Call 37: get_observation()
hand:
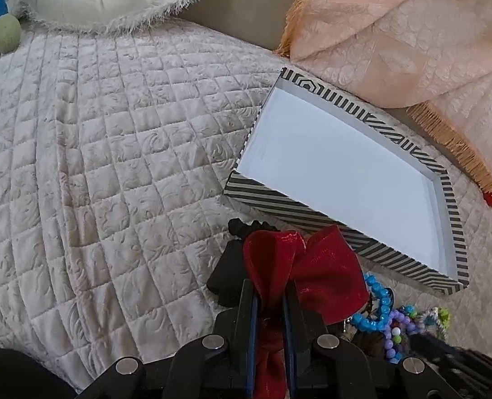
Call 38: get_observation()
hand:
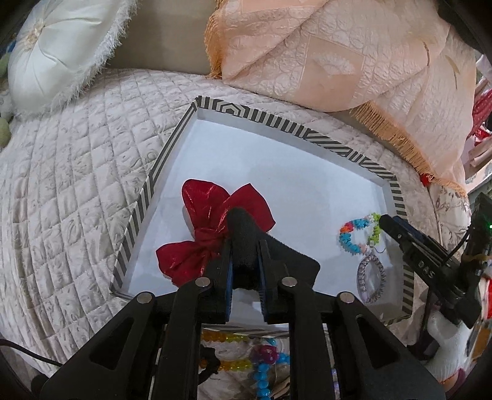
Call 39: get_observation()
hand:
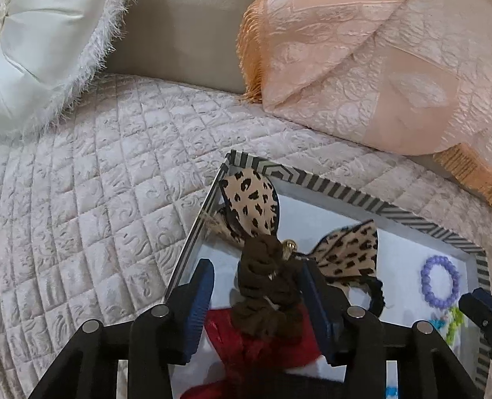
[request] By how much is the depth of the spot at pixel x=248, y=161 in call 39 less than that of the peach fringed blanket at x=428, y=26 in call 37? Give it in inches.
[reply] 6.1 inches.
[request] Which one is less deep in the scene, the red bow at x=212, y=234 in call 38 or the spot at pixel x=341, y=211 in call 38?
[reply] The red bow at x=212, y=234 in call 38.
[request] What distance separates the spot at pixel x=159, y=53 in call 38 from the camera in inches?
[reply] About 10.8 inches.
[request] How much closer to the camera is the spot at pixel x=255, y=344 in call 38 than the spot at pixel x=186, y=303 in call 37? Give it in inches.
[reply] 2.4 inches.
